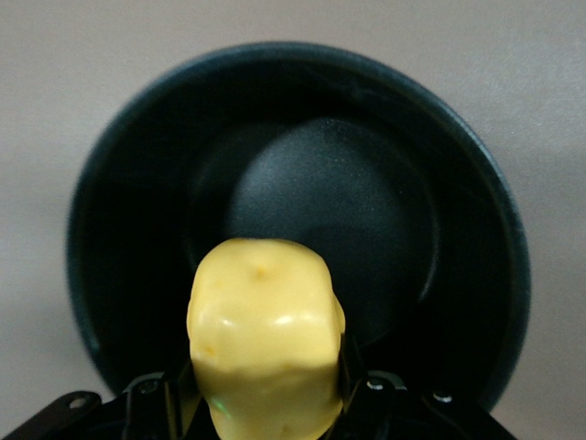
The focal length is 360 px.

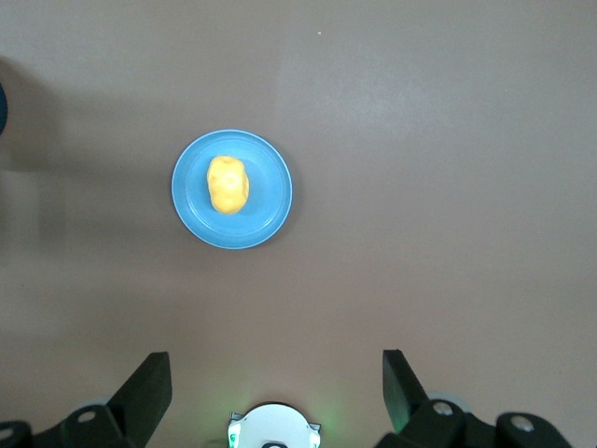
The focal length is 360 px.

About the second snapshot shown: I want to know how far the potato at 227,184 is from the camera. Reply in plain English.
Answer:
The potato at 227,184 has a depth from the camera of 55.2 cm.
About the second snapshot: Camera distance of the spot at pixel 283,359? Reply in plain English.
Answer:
In camera coordinates, the spot at pixel 283,359 has a depth of 68.9 cm.
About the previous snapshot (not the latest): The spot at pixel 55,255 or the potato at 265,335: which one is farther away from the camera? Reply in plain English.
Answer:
When the spot at pixel 55,255 and the potato at 265,335 are compared by camera distance, the farther is the spot at pixel 55,255.
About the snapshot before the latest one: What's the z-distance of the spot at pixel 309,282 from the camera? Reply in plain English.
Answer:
From the lens, the spot at pixel 309,282 is about 13.7 cm away.
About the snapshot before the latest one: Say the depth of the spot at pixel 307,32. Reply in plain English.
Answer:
In camera coordinates, the spot at pixel 307,32 has a depth of 19.1 cm.
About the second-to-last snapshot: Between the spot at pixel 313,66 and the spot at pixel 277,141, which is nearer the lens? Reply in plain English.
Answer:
Of the spot at pixel 277,141 and the spot at pixel 313,66, the shallower in depth is the spot at pixel 313,66.
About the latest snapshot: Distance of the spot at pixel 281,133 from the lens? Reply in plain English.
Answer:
The distance between the lens and the spot at pixel 281,133 is 58.9 cm.
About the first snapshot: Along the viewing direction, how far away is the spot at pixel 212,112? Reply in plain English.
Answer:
The distance between the lens and the spot at pixel 212,112 is 15.8 cm.
